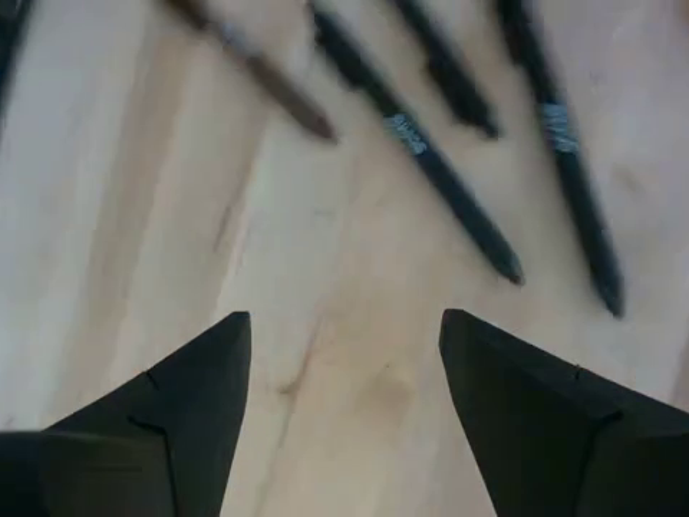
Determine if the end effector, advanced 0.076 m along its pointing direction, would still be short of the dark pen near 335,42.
Yes
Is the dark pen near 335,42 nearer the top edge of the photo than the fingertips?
Yes
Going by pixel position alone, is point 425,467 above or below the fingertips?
Below
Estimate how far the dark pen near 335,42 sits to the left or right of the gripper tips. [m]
Left 0.001 m
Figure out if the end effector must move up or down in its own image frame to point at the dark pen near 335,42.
Up
